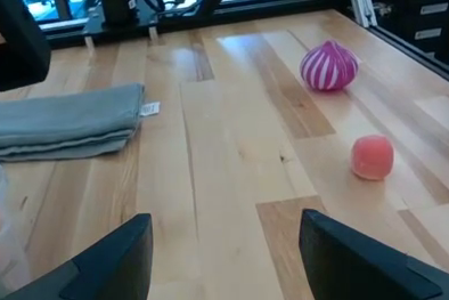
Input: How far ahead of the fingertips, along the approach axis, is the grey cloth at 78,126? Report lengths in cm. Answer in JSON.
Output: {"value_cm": 26.3}
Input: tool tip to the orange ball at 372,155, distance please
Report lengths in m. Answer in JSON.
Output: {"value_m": 0.197}
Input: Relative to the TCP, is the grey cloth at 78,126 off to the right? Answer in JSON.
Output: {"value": false}
